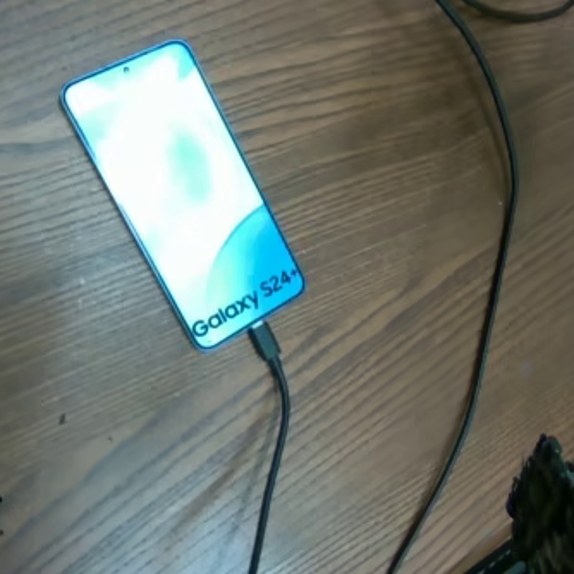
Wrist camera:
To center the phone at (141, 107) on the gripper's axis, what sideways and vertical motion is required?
Move 64 mm left and 26 mm up.
